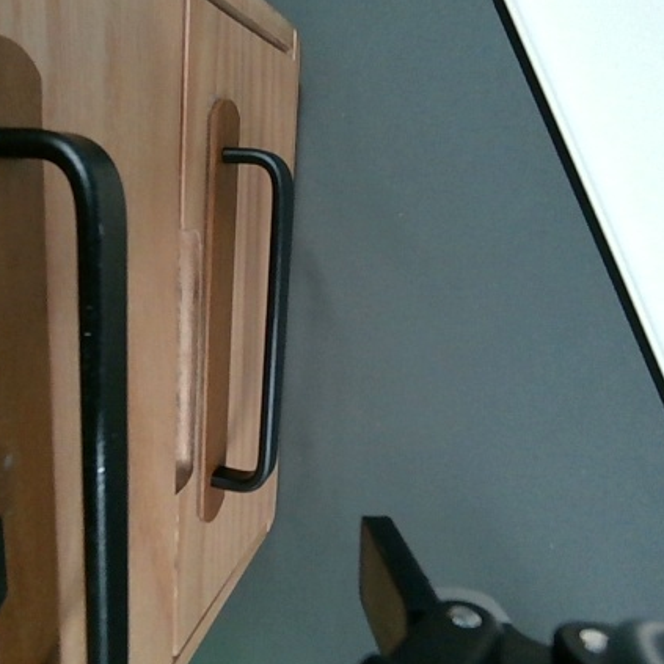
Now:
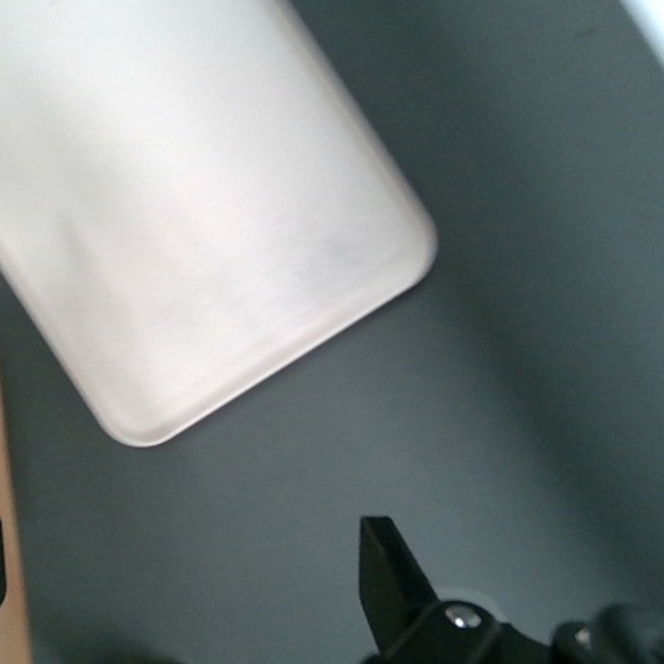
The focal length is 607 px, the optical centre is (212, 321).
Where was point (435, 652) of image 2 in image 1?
on the gripper
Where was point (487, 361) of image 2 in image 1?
out of view
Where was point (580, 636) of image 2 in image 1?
on the gripper
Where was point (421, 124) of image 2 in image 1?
out of view
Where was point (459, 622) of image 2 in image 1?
on the gripper
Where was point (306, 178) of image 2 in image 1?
out of view
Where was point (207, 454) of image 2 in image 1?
out of view
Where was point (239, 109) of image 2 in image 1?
out of view
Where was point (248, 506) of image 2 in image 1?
out of view
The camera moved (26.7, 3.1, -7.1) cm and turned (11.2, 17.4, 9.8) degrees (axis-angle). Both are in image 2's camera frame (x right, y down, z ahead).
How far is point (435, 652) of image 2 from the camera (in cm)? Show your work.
Same point in image 1: it moves with the camera, so can't triangulate
Depth by eye ≈ 8.7 cm
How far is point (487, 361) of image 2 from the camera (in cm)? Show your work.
Same point in image 1: out of view, so can't triangulate
Depth by eye ≈ 43.9 cm
